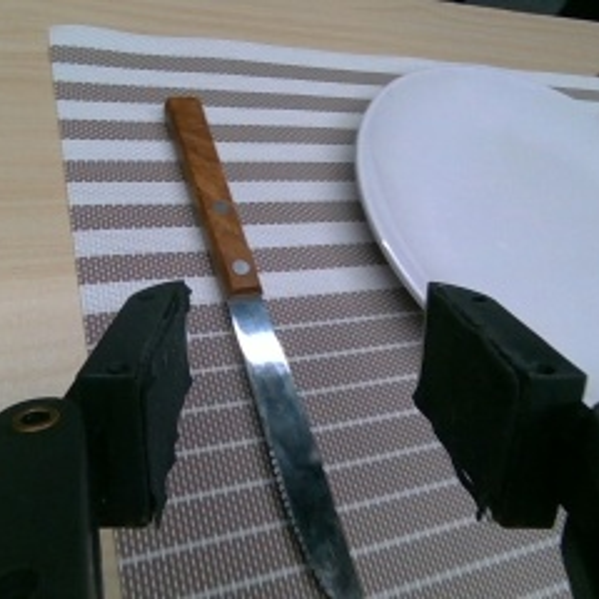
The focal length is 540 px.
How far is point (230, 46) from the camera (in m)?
0.272
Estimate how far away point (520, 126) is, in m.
0.288
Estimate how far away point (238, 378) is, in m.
0.178
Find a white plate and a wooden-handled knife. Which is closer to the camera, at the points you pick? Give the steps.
White plate: at (542, 213), depth: about 26.0 cm
Wooden-handled knife: at (248, 310), depth: about 18.9 cm
Compare the depths: 18.9 < 26.0
Closer to the camera: wooden-handled knife
